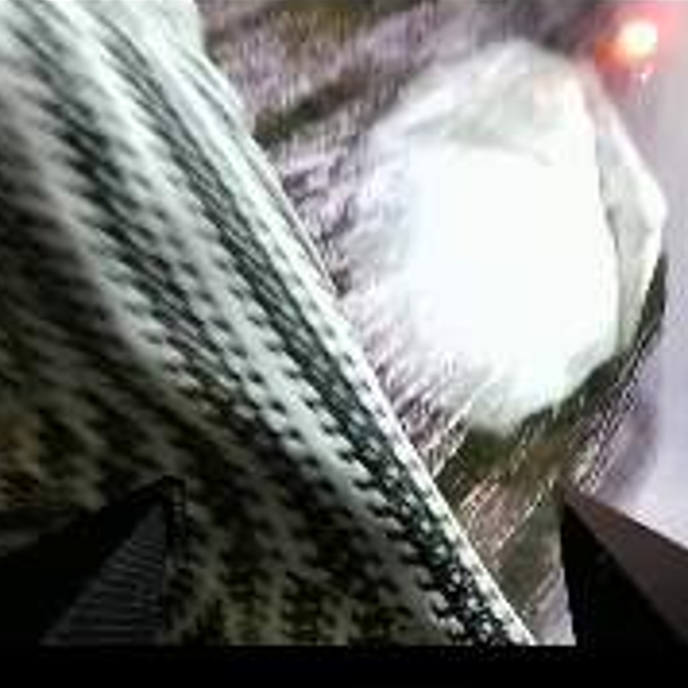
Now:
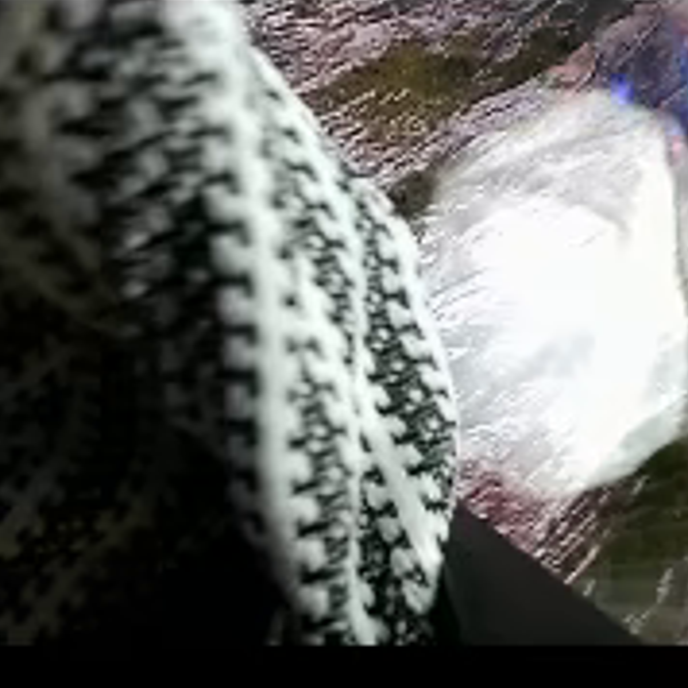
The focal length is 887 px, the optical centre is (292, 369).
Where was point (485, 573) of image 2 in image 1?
on the gripper
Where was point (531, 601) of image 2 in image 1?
on the gripper
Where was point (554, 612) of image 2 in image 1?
on the gripper
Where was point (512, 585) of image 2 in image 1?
on the gripper
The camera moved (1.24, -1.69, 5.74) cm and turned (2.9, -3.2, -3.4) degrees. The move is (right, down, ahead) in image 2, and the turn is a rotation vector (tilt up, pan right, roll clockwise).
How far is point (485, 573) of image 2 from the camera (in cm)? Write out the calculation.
Same point in image 1: it moves with the camera, so can't triangulate
Depth ≈ 12.3 cm
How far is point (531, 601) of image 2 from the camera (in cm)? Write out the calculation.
Same point in image 1: it moves with the camera, so can't triangulate
Depth ≈ 11.7 cm
